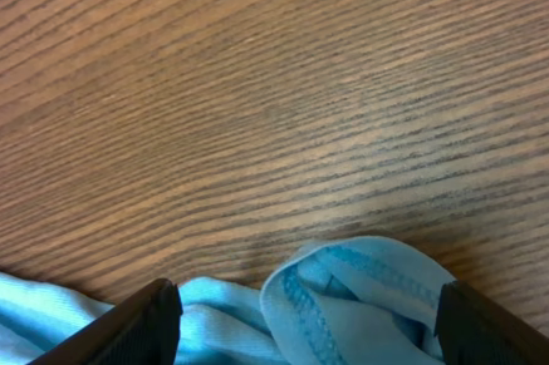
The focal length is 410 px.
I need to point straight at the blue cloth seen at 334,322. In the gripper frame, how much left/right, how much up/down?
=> 0.8 cm to the right, then 2.6 cm down
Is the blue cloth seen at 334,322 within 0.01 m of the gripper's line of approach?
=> no
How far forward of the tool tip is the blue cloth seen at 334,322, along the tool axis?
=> about 1.8 cm
